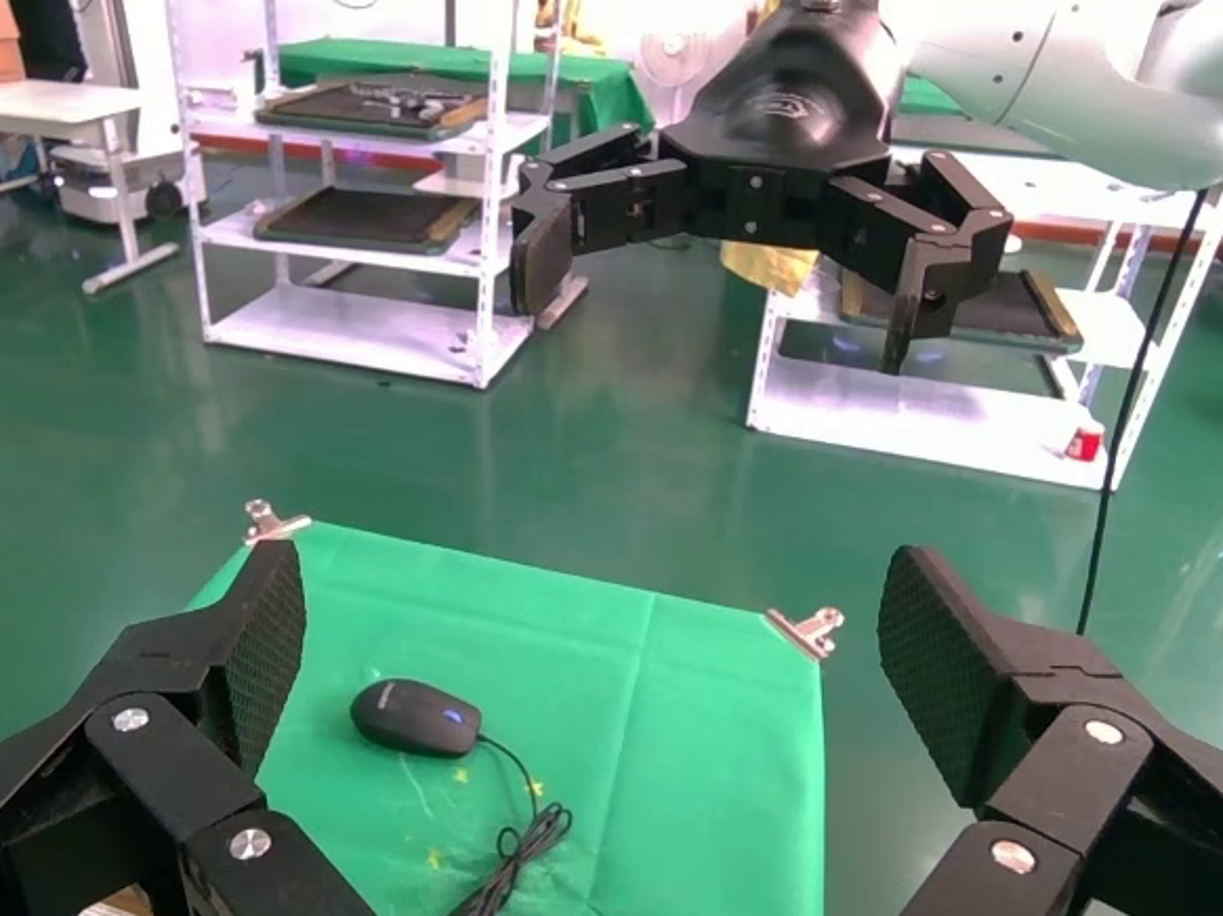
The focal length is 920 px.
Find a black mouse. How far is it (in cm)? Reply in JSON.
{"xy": [412, 719], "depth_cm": 72.2}
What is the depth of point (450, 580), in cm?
92.5
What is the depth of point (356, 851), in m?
0.654
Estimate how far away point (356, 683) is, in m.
0.798
